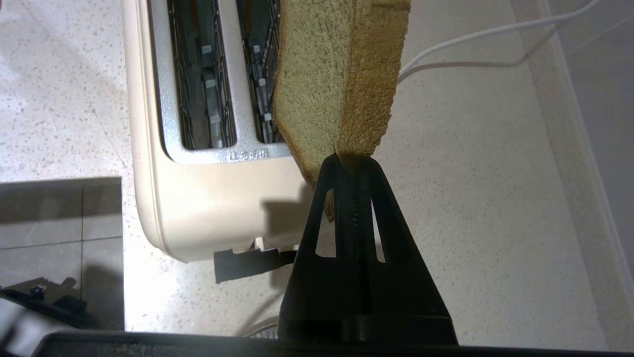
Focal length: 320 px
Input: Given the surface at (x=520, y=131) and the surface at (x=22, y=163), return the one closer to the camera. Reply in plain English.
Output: The surface at (x=22, y=163) is in front.
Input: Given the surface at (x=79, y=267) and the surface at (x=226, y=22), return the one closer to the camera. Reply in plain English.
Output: The surface at (x=226, y=22) is in front.
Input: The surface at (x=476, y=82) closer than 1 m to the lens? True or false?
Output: True.
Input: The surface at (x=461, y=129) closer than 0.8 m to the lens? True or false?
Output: True.
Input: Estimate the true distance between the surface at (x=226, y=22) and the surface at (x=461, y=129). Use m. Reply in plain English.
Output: Estimated: 0.373 m.
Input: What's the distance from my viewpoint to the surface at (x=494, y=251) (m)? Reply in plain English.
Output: About 0.434 m from the camera.
